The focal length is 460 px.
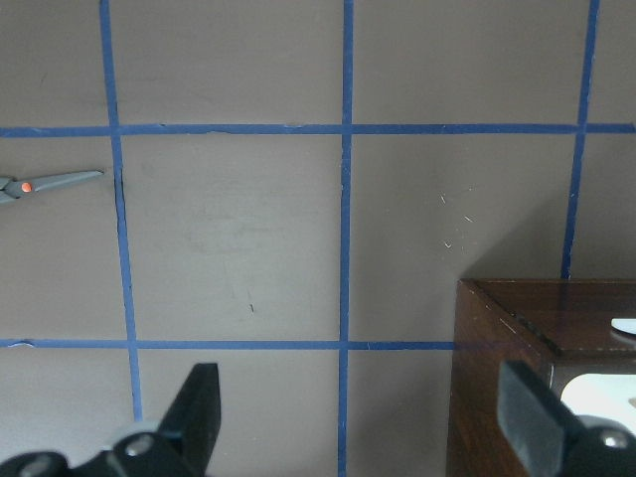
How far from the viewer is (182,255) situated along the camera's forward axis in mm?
502

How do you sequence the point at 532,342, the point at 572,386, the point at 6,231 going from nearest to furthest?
the point at 572,386 < the point at 532,342 < the point at 6,231

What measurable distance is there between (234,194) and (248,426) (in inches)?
10.55

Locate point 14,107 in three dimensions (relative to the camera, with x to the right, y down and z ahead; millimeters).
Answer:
(-325, -137, 482)

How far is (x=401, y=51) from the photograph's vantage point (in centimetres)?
46.6

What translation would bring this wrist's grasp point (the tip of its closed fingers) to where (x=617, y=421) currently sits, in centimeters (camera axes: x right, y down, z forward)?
(18.2, 6.3, 14.0)

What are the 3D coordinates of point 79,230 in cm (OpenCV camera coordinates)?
(-26.4, -0.8, 49.9)

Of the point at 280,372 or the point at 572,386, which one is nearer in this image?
the point at 572,386

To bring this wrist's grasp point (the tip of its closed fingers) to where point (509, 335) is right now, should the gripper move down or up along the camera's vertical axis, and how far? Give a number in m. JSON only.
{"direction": "down", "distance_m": 0.023}

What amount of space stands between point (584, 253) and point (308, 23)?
0.379 metres

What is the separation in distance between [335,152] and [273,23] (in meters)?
0.143

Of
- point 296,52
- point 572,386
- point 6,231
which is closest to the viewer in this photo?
point 572,386

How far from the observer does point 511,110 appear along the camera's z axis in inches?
18.64

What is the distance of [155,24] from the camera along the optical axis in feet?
1.527

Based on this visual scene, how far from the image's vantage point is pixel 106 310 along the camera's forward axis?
0.512 meters

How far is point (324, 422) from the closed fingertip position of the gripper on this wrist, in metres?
0.399

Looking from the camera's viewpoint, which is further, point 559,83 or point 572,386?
point 559,83

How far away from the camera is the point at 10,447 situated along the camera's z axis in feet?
1.766

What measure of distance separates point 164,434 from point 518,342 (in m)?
0.323

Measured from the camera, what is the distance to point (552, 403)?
0.118 meters

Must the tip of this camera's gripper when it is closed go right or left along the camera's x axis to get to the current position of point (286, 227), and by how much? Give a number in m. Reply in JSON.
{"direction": "left", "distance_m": 0.050}

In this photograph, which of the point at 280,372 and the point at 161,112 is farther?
the point at 280,372

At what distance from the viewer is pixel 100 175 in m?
0.490

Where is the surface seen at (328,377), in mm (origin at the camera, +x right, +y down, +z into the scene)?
(7, 158, 520)

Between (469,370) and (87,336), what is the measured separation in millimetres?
417

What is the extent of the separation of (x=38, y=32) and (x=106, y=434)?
0.448 m

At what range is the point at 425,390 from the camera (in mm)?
521
